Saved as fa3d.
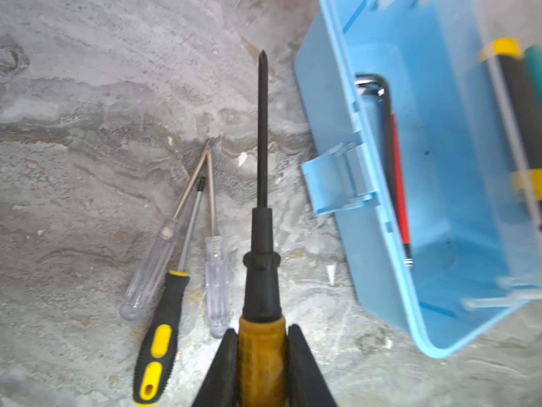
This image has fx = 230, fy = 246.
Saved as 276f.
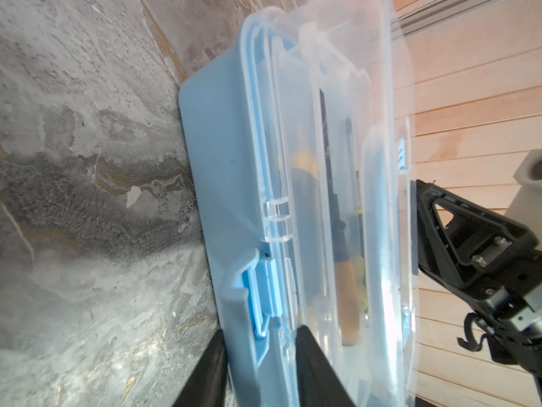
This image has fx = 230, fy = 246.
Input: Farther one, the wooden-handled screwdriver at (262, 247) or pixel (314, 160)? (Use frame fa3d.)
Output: Pixel (314, 160)
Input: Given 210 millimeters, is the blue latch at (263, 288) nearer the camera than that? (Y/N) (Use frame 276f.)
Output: Y
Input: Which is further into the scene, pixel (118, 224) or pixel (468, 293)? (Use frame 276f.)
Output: Pixel (468, 293)
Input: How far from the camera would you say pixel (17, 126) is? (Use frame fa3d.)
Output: Approximately 159 millimeters
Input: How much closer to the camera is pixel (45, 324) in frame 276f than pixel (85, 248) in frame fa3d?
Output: 64 millimeters
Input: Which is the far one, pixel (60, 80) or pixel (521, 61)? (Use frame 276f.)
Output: Pixel (521, 61)
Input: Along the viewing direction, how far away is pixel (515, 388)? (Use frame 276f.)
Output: Approximately 552 millimeters
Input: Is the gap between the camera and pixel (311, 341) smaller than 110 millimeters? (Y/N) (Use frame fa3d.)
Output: N
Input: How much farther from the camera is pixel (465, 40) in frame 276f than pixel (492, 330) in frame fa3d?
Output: 293 millimeters
